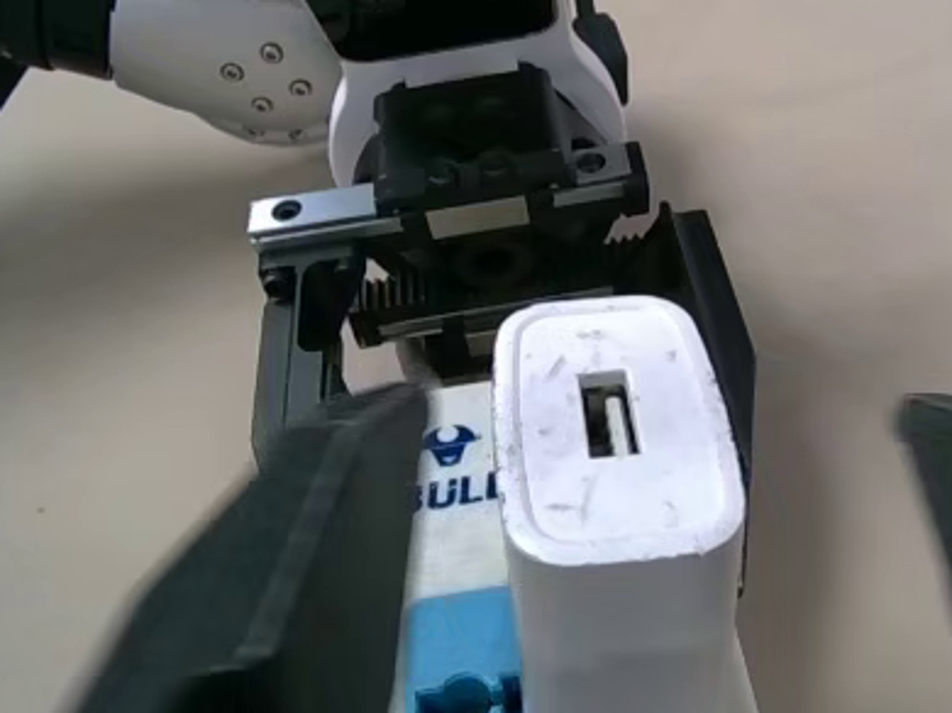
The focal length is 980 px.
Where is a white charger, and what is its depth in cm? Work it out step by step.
Position in the image: (618, 472)
Opposite edges: (509, 565), (739, 540)
Apparent span = sqrt((739 - 509)^2 + (565 - 540)^2) = 231 px
Real span ≈ 2.3 cm
Depth = focal length * real span / apparent span = 980 * 2.3 / 231 = 9.8 cm
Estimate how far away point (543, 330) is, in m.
0.118
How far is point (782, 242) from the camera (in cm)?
25.6
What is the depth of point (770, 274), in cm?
24.6
